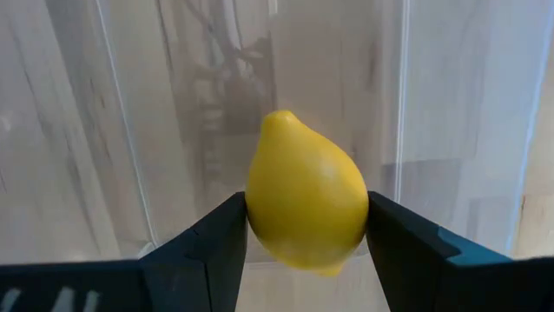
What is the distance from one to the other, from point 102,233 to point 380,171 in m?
0.137

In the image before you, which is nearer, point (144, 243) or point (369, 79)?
point (369, 79)

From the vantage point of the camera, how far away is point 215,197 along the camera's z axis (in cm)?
13.2

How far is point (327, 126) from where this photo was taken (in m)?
0.122

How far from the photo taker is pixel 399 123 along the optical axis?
12.2 cm

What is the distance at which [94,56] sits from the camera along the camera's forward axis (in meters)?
0.113

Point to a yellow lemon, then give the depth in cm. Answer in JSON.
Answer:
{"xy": [308, 203], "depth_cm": 8.9}

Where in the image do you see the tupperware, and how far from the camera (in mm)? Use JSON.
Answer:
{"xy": [113, 129], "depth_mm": 122}

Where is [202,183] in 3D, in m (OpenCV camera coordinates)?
(-0.034, 0.013, 0.130)

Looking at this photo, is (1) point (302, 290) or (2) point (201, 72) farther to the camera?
(1) point (302, 290)

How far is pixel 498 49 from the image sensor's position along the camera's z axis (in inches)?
4.46

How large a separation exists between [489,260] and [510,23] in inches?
4.09

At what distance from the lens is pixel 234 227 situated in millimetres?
81

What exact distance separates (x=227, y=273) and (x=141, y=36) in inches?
3.75

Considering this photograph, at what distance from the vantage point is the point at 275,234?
93mm

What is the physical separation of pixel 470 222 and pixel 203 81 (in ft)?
0.464

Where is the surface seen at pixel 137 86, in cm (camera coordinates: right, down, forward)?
(-5.8, -2.9, 11.7)

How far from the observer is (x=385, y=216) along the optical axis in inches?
3.31
